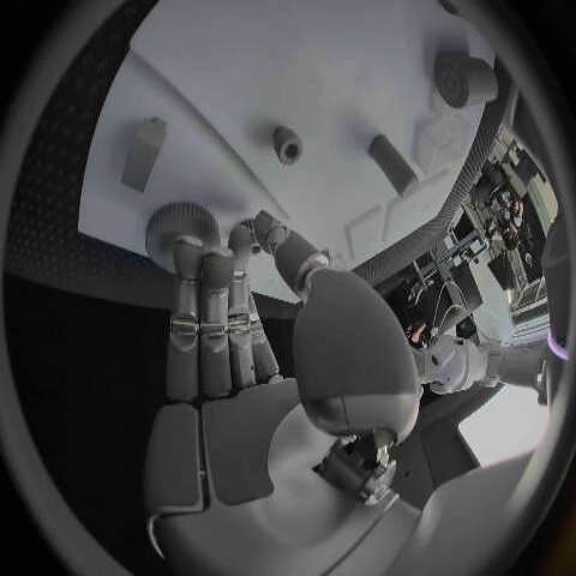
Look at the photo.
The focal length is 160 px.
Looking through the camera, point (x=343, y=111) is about 6.5 centimetres away.
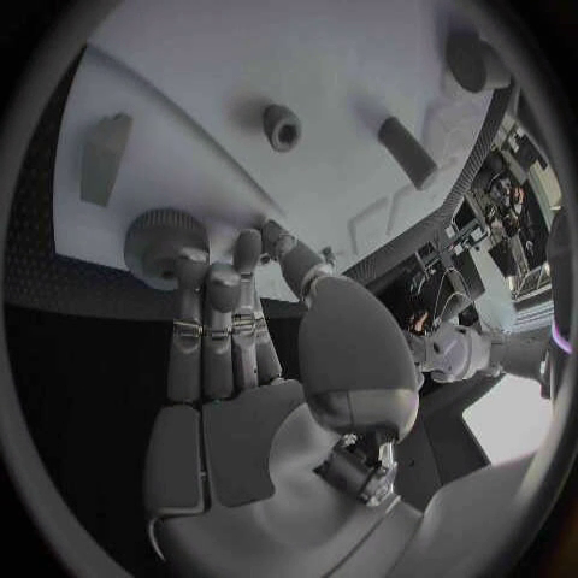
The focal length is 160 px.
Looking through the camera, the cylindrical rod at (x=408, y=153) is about 5.8 centimetres away.
